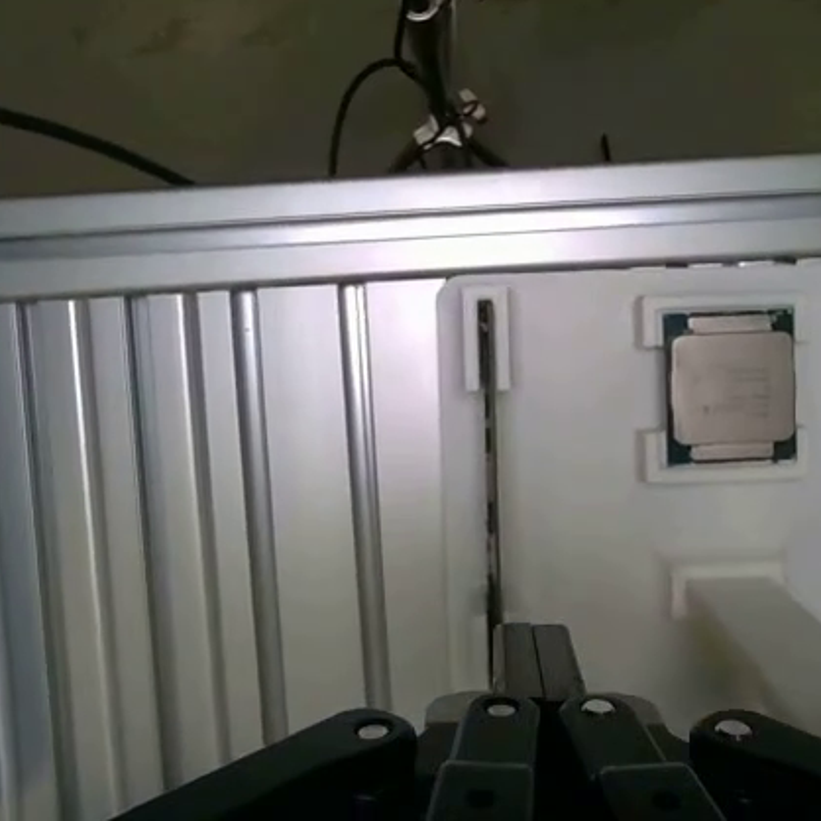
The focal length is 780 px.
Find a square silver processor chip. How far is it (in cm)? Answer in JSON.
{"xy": [733, 380], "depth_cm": 26.2}
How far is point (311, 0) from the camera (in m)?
1.124
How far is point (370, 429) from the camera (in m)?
0.285
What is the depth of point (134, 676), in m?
0.287
